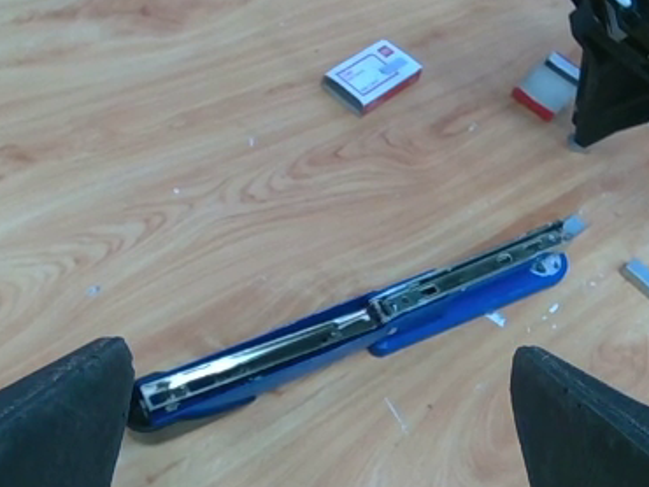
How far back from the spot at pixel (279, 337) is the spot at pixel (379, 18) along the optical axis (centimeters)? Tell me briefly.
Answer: Depth difference is 20.8cm.
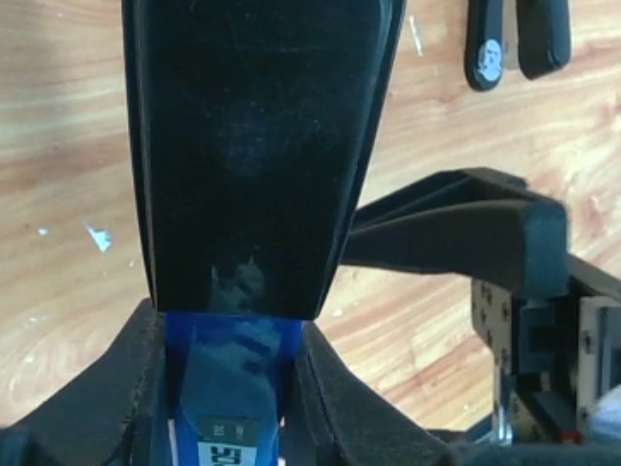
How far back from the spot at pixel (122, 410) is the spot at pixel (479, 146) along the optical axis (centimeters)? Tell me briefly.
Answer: Depth difference is 42.4cm.
